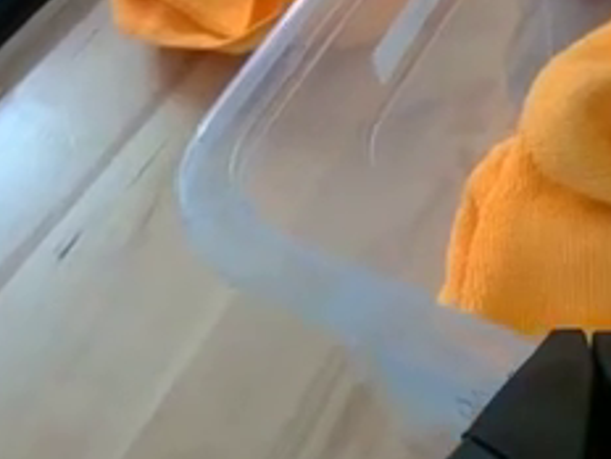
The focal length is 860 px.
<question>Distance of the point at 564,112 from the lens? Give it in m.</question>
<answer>0.263 m</answer>
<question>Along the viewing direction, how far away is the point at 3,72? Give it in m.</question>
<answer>0.452 m</answer>
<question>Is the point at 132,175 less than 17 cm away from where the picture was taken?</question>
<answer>No</answer>
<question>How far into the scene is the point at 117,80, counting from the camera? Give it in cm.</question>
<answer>43.4 cm</answer>
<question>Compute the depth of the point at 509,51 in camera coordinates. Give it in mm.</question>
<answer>385 mm</answer>
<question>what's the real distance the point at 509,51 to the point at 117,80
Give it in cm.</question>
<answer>18.5 cm</answer>
